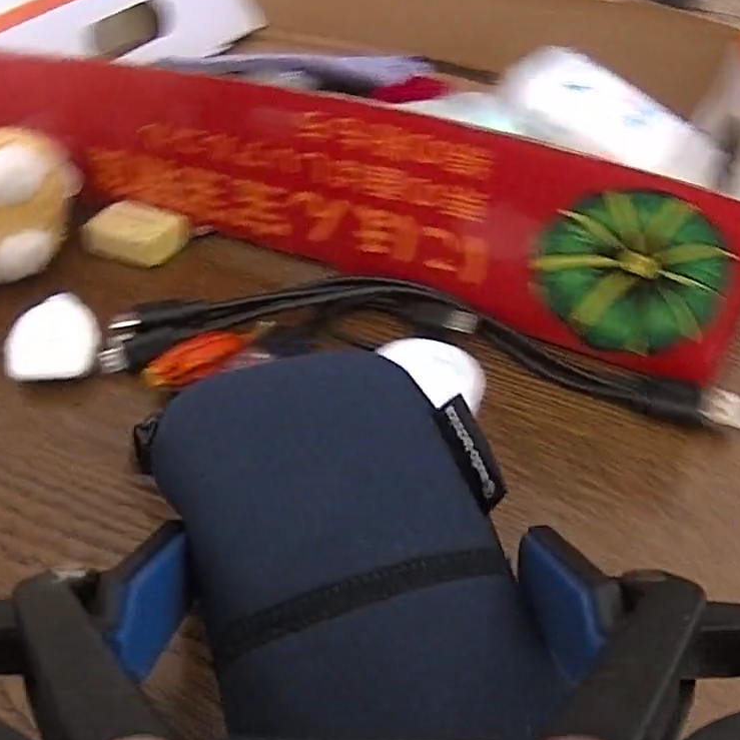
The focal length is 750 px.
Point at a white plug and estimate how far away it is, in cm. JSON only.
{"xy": [52, 333], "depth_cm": 21.5}
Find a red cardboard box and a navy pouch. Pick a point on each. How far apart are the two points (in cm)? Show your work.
Red cardboard box: pixel (318, 199), depth ≈ 24.0 cm
Navy pouch: pixel (347, 519), depth ≈ 12.3 cm
Offset across the image ≈ 8.0 cm
Depth offset = 24.0 − 12.3 = 11.7 cm
Distance = √(offset across the image² + depth offset²) = √(8.0² + 11.7²) = 14.2 cm
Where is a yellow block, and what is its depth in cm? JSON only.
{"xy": [133, 233], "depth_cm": 26.2}
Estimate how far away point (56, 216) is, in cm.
24.5
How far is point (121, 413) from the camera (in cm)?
21.1
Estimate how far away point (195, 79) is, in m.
0.227
